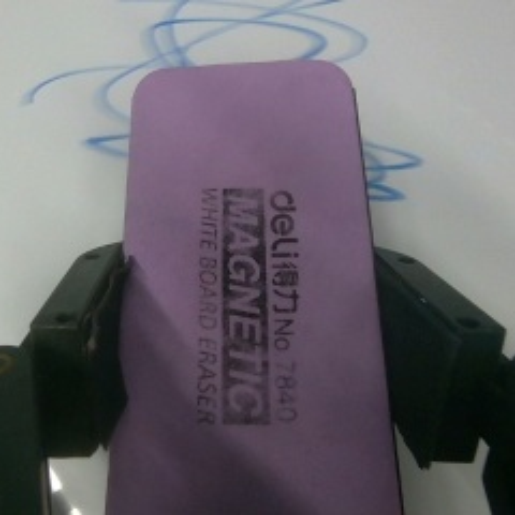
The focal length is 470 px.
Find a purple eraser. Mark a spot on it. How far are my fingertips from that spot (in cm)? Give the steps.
Where the fingertips would meet: at (233, 284), depth ≈ 11.2 cm
Purple eraser: at (256, 432), depth ≈ 7.5 cm
Forward = object depth - fingertip depth = 7.5 - 11.2 = -3.7 cm
Right of the fingertips ≈ 0.1 cm
Down from the fingertips ≈ 2.2 cm
Total distance = √(forward² + right² + down²) = √((-3.7)² + 0.1² + 2.2²) = 4.3 cm
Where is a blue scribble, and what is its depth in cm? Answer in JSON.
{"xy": [335, 41], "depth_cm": 14.5}
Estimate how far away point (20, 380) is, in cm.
6.1
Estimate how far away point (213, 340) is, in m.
0.08
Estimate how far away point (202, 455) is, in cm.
7.5
